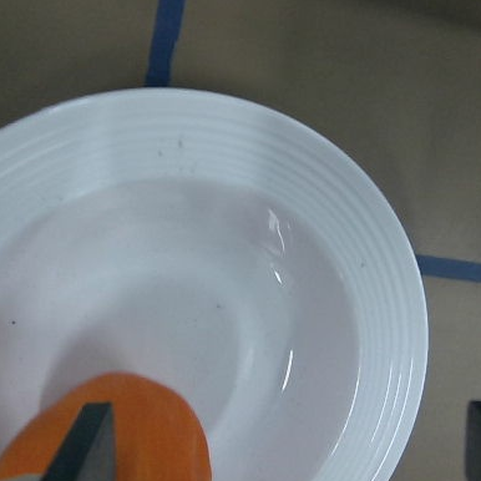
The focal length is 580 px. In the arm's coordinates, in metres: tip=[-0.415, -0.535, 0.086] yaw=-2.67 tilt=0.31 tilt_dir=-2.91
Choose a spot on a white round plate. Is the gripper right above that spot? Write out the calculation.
White round plate: pixel (180, 238)
Going straight down, the gripper lands at: (208, 311)
Error right in the image ≈ -0.013 m
Error up in the image ≈ 0.035 m
Image right, in the arm's axes = (cos(yaw), sin(yaw)) = (cos(-2.67), sin(-2.67)) = (-0.891, -0.454)
Image up, in the arm's axes = (-sin(yaw), cos(yaw)) = (0.454, -0.891)
Move = error right · image right + error up · image up = -0.013 · (-0.891, -0.454) + 0.035 · (0.454, -0.891) = (0.027, -0.025) m
Goal = tip + move = (-0.415, -0.535) + (0.027, -0.025) = (-0.388, -0.560) m
Distance to move = √(0.027² + (-0.025)²) = 0.037 m
Lined up (within 0.02 m)? 0.037 ≥ 0.02, so no
